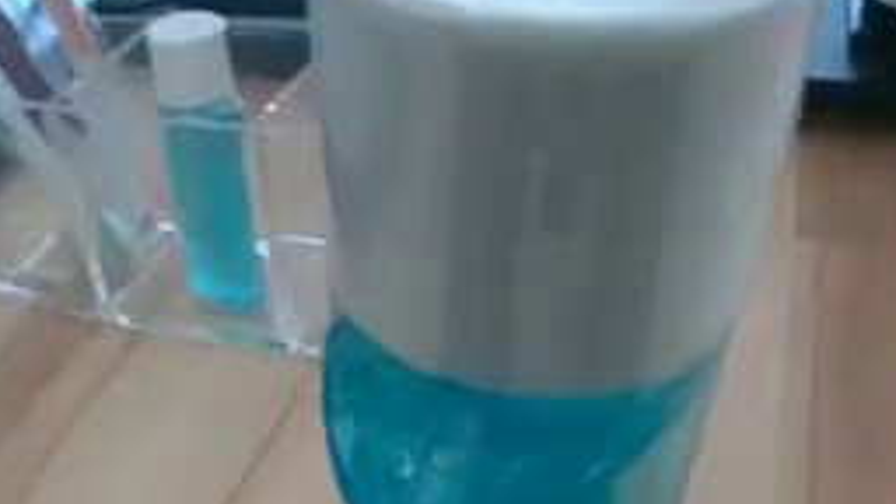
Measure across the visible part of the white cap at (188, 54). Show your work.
Physical span ≈ 2.9 cm
Edges: (182, 11), (197, 108)
Apparent span = √((197 − 182)² + (108 − 11)²) = 98 px
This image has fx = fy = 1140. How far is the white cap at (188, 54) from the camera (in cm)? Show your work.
Depth = focal length × physical span / apparent span = 1140 × 2.9 / 98 = 33.7 cm
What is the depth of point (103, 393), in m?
0.355
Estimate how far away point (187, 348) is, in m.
0.369
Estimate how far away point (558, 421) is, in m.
0.055
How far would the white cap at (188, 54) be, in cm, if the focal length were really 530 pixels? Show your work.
Depth = focal length × physical span / apparent span = 530 × 2.9 / 98 = 15.7 cm
